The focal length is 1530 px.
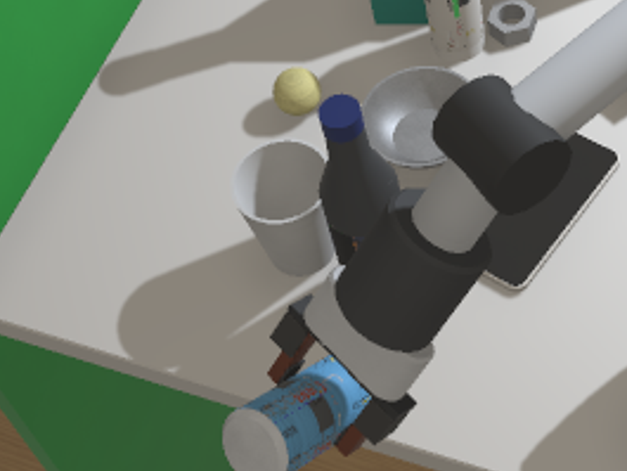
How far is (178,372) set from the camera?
4.065ft

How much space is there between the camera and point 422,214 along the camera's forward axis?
908 mm

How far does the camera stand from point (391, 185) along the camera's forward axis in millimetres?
1123

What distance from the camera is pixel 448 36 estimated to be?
1.335m

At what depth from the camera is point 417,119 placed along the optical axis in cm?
133.1

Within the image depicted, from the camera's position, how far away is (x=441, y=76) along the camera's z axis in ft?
4.343

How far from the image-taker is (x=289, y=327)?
100.7 cm

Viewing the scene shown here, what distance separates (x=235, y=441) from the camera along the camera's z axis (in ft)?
3.241
